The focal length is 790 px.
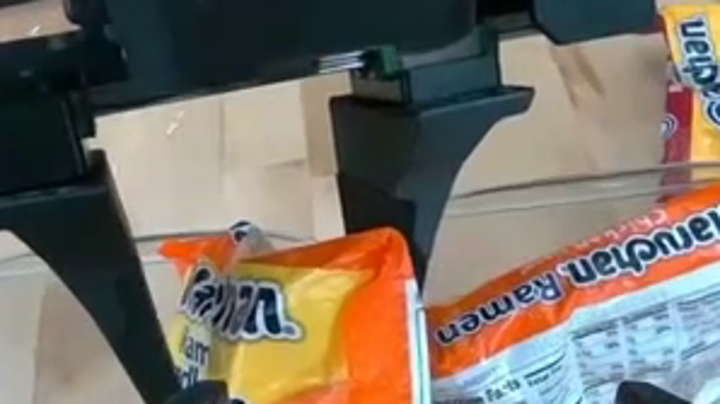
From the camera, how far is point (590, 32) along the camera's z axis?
0.553ft

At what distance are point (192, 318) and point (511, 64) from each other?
0.293m

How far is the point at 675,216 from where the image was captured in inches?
9.12

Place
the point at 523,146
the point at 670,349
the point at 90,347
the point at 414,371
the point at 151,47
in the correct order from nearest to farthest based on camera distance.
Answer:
the point at 151,47
the point at 414,371
the point at 670,349
the point at 90,347
the point at 523,146

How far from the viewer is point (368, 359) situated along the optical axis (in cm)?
16.8

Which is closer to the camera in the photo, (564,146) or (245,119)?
(564,146)

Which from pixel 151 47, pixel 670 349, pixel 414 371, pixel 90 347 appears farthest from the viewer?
pixel 90 347

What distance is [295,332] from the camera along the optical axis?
17.3cm

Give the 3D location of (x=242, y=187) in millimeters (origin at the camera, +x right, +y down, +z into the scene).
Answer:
(-61, -7, 411)

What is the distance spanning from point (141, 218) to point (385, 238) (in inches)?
10.49

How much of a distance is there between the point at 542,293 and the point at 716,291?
0.053 m

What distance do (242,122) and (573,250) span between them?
0.830ft

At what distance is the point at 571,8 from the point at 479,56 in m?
0.021

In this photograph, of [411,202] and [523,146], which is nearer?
[411,202]

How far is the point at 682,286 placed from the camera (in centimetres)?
22.7

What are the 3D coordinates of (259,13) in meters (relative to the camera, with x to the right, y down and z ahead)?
(-0.013, -0.024, 0.101)

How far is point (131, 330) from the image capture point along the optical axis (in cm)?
16.4

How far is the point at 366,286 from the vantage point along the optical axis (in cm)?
16.9

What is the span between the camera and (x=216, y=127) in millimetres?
444

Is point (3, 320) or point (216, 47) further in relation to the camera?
point (3, 320)

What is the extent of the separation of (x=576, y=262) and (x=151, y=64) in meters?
0.158

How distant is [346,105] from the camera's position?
200mm

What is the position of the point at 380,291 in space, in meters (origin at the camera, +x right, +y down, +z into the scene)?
(0.004, 0.019, 0.168)
